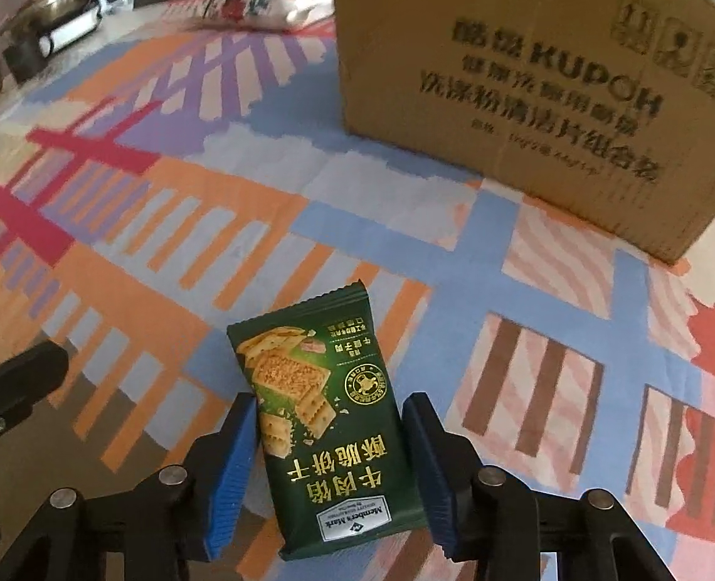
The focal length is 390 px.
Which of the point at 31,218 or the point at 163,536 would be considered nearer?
the point at 163,536

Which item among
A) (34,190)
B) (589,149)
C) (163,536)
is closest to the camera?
(163,536)

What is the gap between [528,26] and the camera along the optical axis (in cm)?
12.8

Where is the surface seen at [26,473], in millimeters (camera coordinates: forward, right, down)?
(116, -155, 87)

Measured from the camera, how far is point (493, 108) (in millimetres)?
174

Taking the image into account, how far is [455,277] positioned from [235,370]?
0.106 metres

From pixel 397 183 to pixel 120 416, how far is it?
0.184 metres

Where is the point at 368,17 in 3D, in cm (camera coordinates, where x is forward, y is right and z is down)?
(16.3, 0.8, -14.0)

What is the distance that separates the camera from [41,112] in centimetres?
33.9

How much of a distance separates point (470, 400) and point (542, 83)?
5.75 inches

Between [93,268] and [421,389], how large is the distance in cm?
18.5

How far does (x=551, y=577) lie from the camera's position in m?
0.098

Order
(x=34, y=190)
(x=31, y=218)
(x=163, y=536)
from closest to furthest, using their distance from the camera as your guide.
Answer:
1. (x=163, y=536)
2. (x=31, y=218)
3. (x=34, y=190)

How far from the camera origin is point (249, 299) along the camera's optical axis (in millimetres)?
170

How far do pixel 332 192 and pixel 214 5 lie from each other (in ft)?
1.339

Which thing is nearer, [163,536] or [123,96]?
[163,536]

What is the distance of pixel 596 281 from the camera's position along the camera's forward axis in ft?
0.569

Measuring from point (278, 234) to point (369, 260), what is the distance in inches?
1.91

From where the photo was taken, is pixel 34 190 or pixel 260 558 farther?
pixel 34 190

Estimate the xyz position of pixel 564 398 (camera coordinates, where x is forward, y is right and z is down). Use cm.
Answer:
(14.1, 8.7, 4.4)

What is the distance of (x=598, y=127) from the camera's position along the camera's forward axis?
148 mm

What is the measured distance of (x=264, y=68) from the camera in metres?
0.313

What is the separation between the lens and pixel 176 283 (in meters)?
0.176
